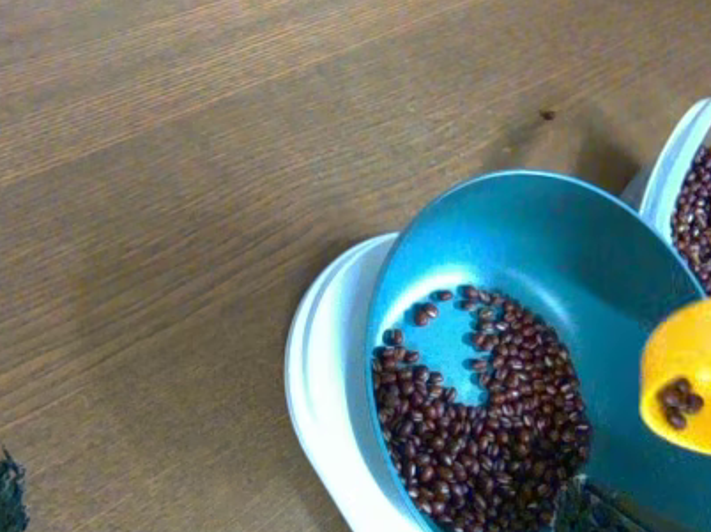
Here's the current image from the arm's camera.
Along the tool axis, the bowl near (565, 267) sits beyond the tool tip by 18.8 centimetres.
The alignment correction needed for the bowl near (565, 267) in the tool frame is 13.0 centimetres right and 3.6 centimetres down.
